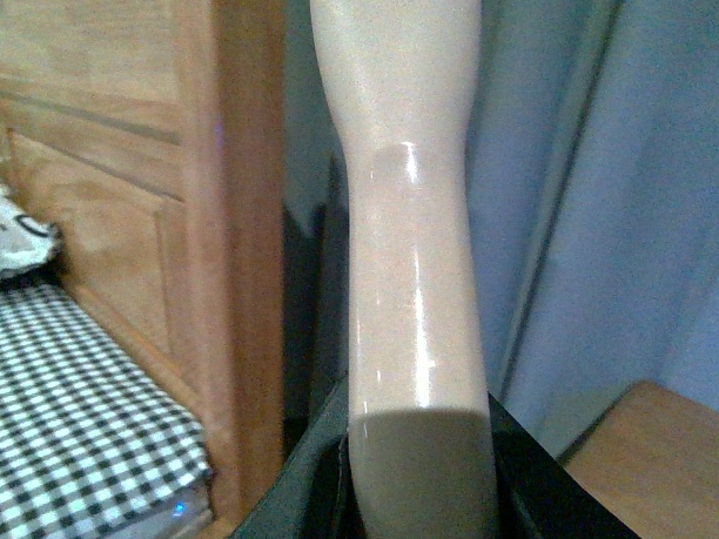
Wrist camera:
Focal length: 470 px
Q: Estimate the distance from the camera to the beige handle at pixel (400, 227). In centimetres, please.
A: 8.1 centimeters
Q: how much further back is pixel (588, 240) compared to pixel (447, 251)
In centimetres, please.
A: 49.1 centimeters
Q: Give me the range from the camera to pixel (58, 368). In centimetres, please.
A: 55.0 centimeters
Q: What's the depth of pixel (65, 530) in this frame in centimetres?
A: 38.3 centimeters
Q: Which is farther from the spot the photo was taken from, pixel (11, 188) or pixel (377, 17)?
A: pixel (11, 188)
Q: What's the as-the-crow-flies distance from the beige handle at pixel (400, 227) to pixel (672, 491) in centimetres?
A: 59.5 centimeters
